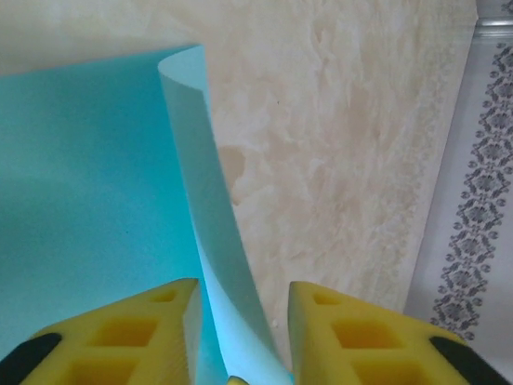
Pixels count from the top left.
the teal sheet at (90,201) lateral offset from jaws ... Left by 4.9 cm.
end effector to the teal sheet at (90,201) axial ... 3.0 cm.
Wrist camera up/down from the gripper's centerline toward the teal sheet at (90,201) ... Up.
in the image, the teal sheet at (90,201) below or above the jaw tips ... Above.
